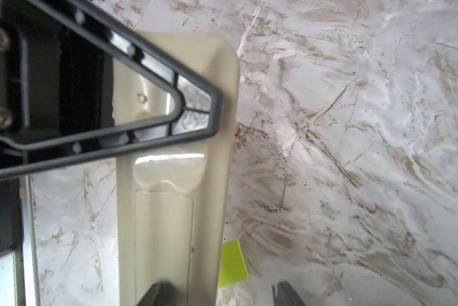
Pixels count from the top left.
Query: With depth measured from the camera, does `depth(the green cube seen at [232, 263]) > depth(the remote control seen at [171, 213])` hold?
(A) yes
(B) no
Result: (A) yes
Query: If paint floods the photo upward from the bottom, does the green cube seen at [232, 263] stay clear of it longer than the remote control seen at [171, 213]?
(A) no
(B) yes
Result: (A) no
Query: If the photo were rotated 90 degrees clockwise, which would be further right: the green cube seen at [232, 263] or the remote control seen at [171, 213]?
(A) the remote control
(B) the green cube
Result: (A) the remote control
